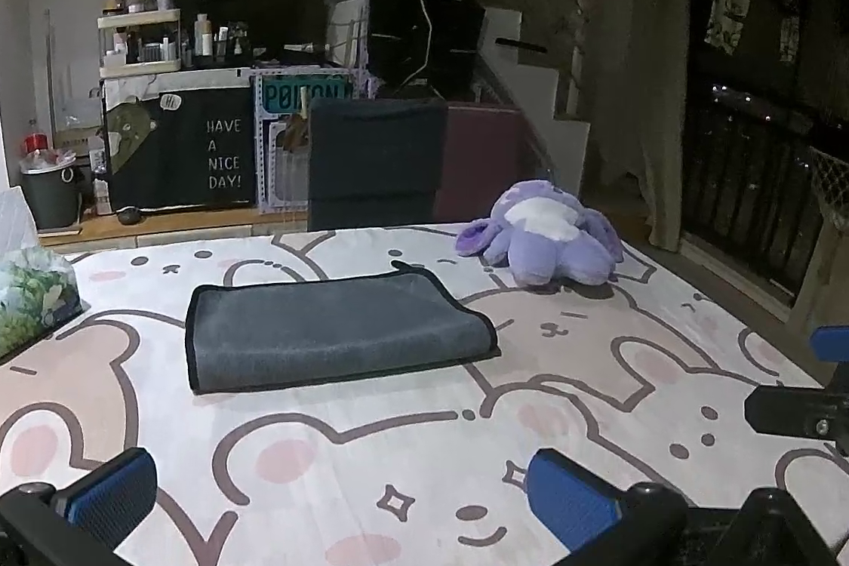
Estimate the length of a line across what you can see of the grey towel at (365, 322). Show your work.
True span ~ 30.4 cm
Endpoints: (185, 344), (472, 309)
Span in the image = sqrt((472 - 185)**2 + (344 - 309)**2) = 289 px
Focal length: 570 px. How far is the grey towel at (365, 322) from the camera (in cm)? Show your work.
Depth = focal length * true span / span in the image = 570 * 30.4 / 289 = 60.0 cm
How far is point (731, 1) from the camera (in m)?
1.565
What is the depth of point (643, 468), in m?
0.420
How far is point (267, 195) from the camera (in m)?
2.299
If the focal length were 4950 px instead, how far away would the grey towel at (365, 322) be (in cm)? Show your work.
Depth = focal length * true span / span in the image = 4950 * 30.4 / 289 = 520.7 cm
